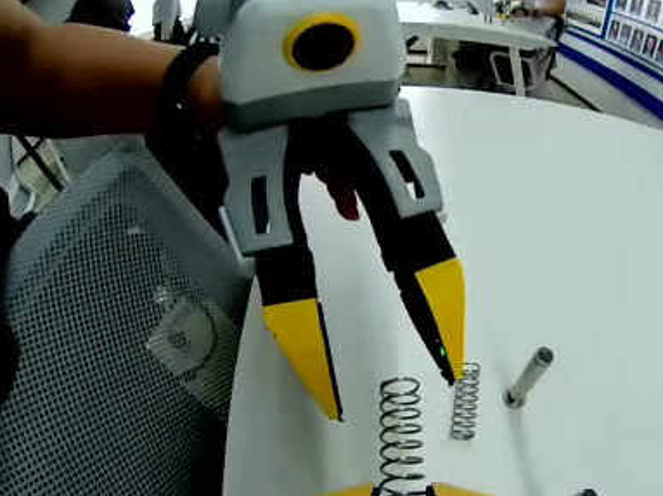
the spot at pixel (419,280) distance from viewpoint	0.135 metres
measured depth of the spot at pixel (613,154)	0.475 metres
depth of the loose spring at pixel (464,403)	0.208 metres
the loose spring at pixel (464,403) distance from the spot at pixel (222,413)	0.179 metres
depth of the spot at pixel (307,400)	0.225 metres
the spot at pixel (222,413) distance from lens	0.250 metres
